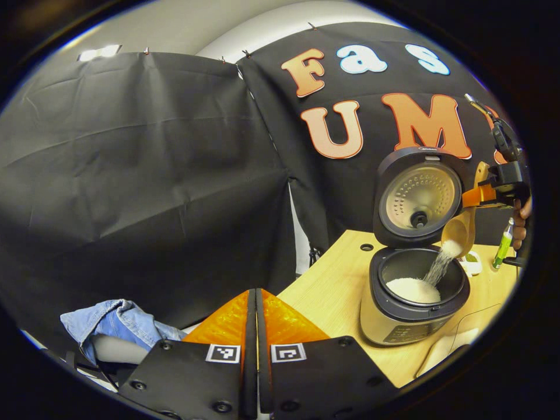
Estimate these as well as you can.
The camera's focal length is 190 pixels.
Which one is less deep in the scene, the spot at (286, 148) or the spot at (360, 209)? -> The spot at (360, 209)
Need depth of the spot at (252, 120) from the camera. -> 99.0 cm
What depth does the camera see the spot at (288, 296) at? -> 53.1 cm
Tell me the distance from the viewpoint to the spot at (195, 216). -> 66.7 cm
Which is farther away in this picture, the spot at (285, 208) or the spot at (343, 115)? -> The spot at (285, 208)
